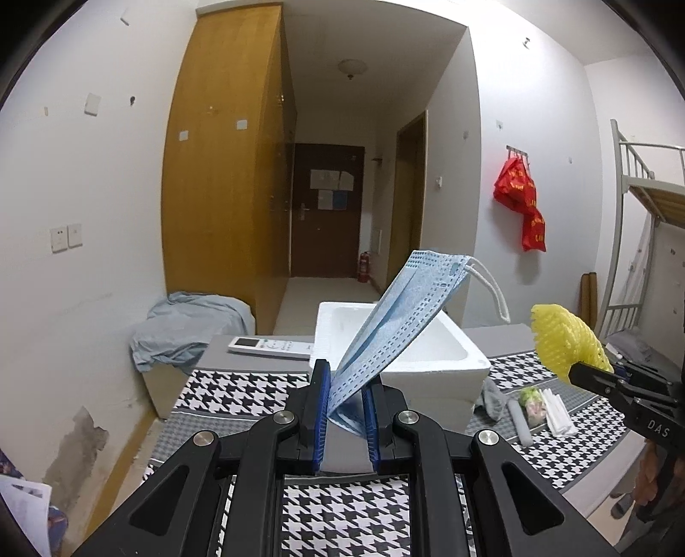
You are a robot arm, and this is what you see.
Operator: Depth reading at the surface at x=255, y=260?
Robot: 4.8 ft
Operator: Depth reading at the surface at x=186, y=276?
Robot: 4.4 ft
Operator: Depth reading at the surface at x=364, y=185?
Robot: 12.1 ft
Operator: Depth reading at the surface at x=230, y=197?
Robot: 4.1 ft
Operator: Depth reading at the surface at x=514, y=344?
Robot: 2.0 ft
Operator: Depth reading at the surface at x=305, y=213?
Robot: 12.2 ft
